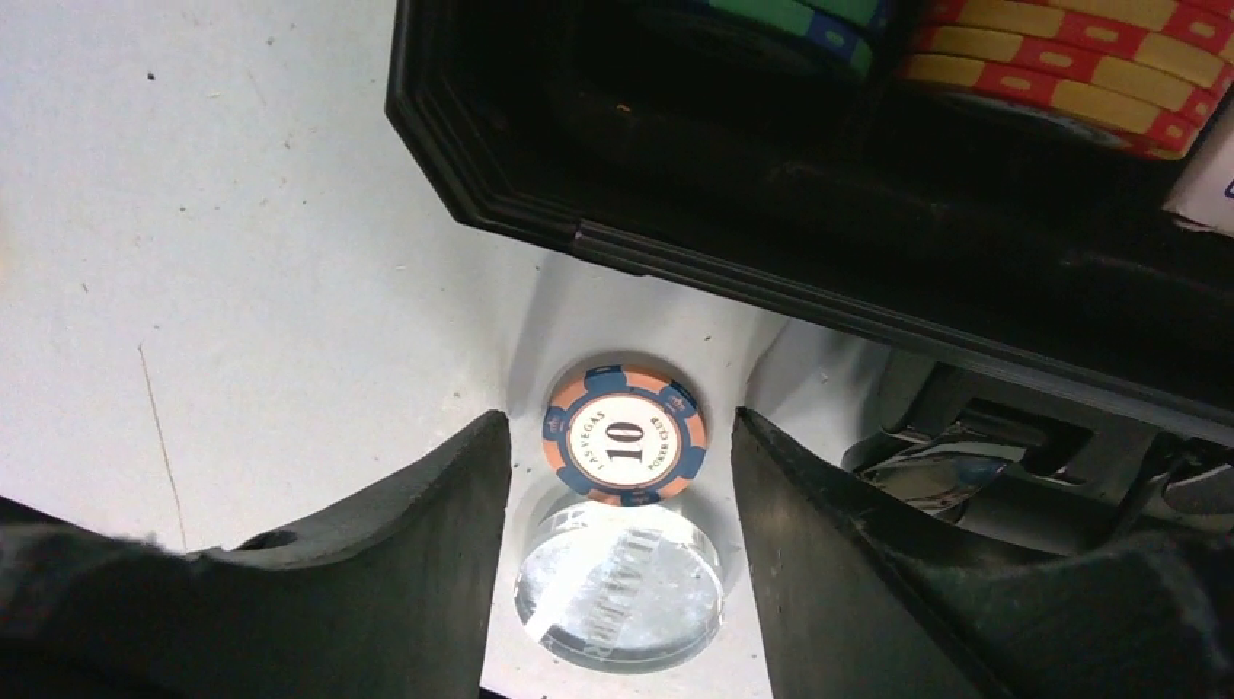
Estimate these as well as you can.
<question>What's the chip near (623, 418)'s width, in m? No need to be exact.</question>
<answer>about 0.04 metres</answer>
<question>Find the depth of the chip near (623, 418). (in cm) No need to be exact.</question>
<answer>about 15 centimetres</answer>
